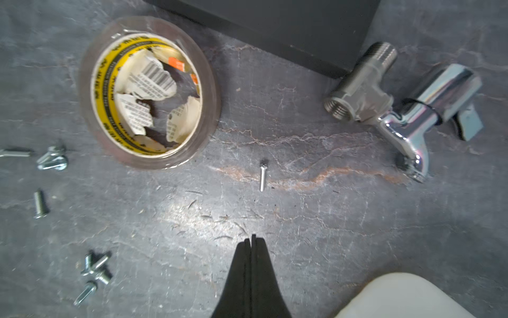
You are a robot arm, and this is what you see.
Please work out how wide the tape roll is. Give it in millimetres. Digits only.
99

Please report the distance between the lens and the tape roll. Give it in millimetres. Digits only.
121

